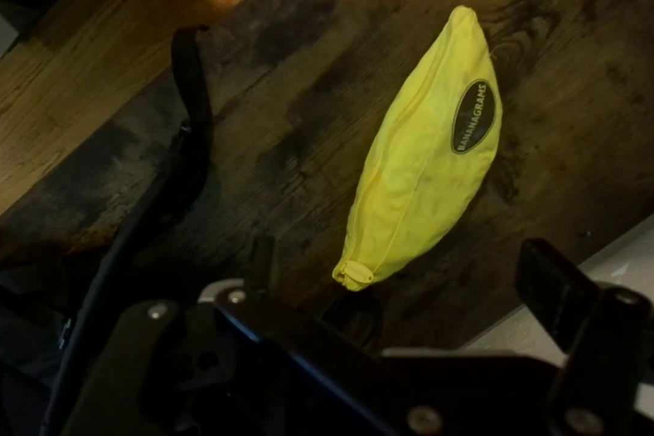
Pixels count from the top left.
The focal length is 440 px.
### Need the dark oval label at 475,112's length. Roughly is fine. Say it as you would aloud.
five centimetres

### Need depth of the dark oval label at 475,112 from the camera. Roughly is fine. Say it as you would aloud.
thirty-one centimetres

